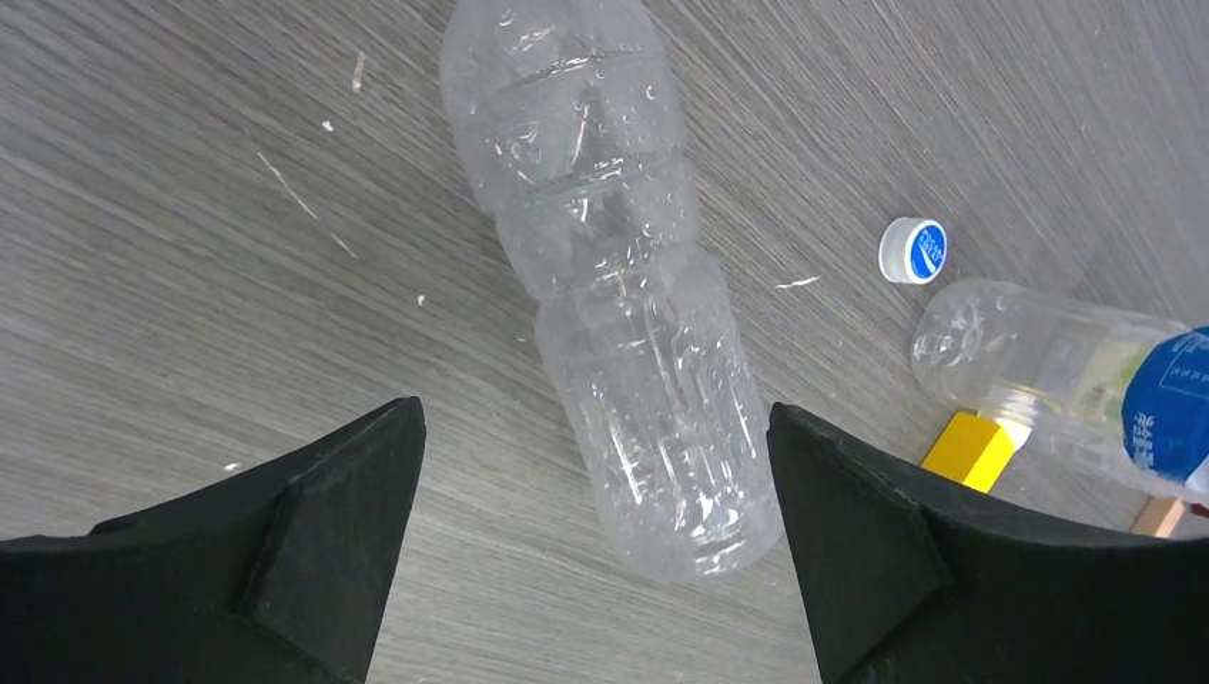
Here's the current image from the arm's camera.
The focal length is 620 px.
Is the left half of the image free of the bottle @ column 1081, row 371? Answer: yes
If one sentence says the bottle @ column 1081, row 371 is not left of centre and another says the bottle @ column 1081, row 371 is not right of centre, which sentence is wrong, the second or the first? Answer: the second
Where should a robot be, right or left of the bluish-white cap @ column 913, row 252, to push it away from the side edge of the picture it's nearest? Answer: right
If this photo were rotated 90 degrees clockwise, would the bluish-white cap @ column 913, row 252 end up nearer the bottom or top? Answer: bottom
